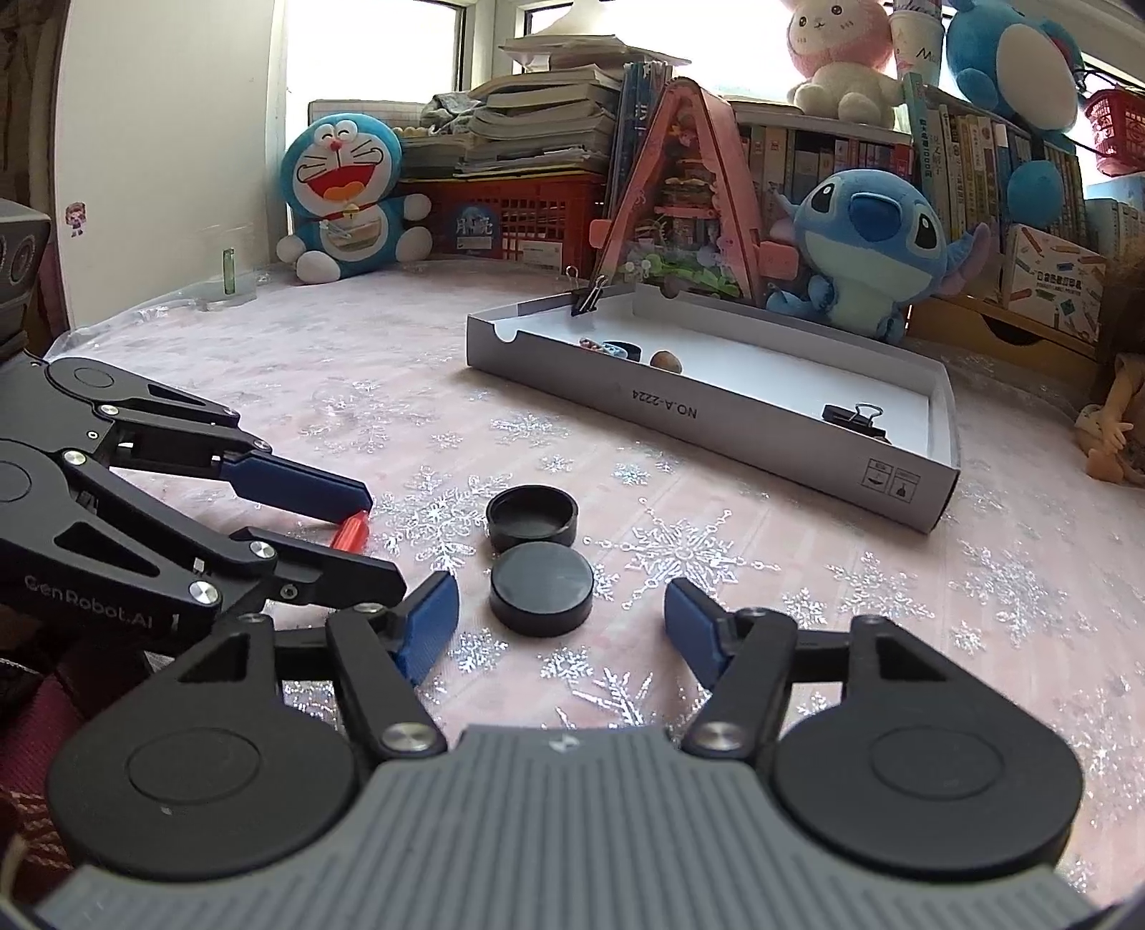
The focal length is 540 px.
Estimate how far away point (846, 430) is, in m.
0.217
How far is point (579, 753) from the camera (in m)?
0.052
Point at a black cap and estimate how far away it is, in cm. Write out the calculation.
Pixel: (527, 511)
Endpoints: (486, 521), (577, 512)
Span in the image = √((577 − 486)² + (521 − 512)²) = 91 px
True span ≈ 3.4 cm
Distance from the camera = focal length × true span / span in the image = 540 × 3.4 / 91 = 20.2 cm
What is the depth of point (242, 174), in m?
0.541
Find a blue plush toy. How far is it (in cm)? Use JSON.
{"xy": [872, 237], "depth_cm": 36.1}
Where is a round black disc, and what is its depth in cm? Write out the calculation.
Pixel: (542, 582)
Endpoints: (491, 589), (592, 589)
Span in the image = 592 − 491 = 101 px
True span ≈ 3.1 cm
Distance from the camera = focal length × true span / span in the image = 540 × 3.1 / 101 = 16.6 cm
